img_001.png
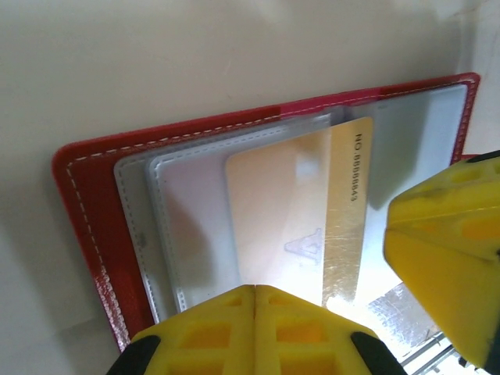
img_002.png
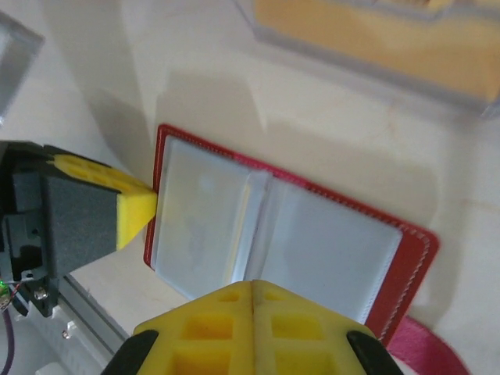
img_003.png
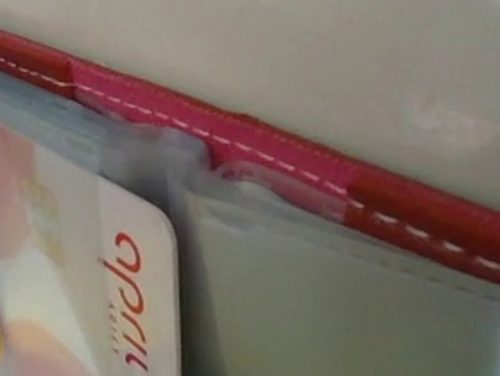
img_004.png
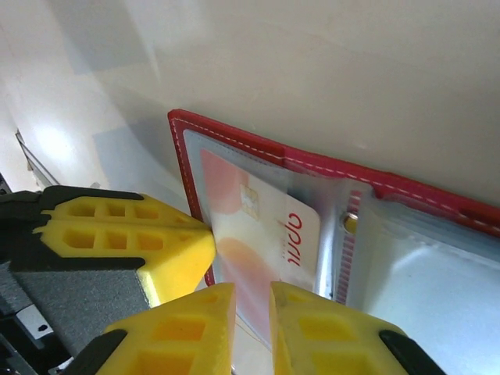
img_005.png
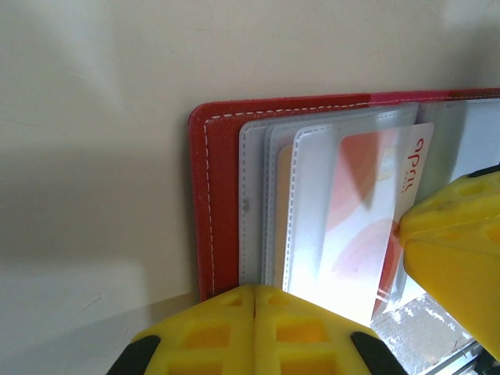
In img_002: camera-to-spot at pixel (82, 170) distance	7 inches
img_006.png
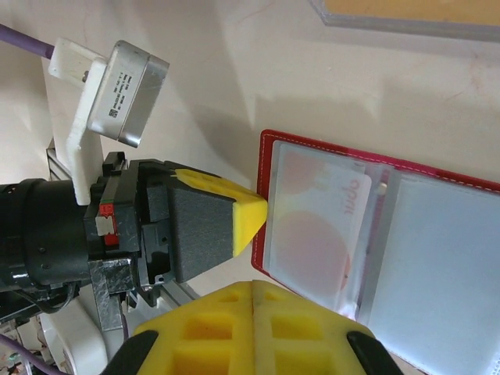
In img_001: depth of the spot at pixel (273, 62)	3 inches
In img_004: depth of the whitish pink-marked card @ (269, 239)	4 inches
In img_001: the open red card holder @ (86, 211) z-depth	3 inches
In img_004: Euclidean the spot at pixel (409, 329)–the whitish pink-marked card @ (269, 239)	2 inches
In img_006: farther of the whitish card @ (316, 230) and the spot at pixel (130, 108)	The whitish card @ (316, 230)
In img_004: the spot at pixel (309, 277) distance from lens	4 inches
